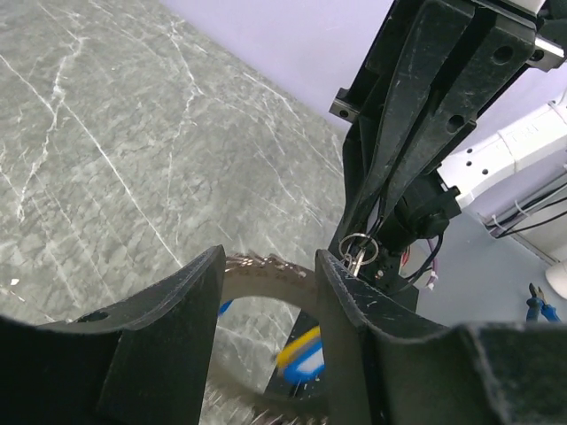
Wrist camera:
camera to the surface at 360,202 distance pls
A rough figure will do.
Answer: 7 inches
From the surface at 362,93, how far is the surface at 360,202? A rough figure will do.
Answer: 3 inches
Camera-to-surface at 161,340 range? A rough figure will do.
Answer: 3 inches
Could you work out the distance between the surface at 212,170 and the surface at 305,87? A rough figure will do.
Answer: 15 inches
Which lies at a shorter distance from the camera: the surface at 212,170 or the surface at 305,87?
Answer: The surface at 212,170
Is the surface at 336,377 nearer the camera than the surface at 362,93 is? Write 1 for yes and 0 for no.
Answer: 1
